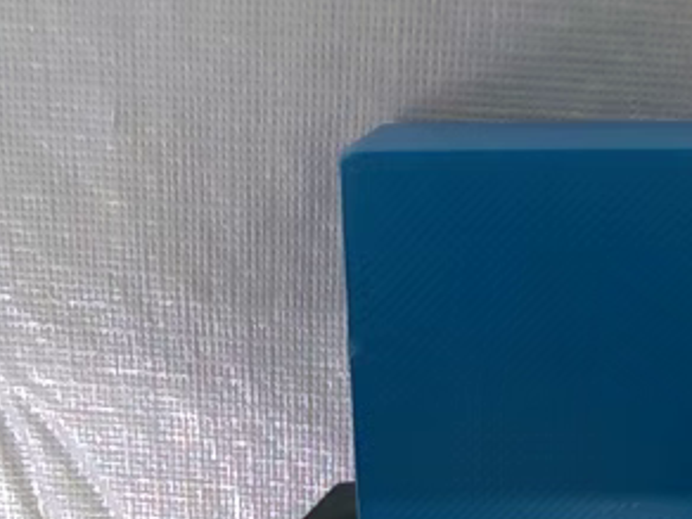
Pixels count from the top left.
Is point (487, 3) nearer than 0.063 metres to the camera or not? Nope.
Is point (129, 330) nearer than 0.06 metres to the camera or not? Nope.
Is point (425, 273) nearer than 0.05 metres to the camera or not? Nope.
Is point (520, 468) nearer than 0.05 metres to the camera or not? Nope.
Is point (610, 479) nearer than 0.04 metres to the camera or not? Nope.
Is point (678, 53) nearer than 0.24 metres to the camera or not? Yep.
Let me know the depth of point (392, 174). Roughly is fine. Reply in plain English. The camera is 0.07 metres from point (392, 174).
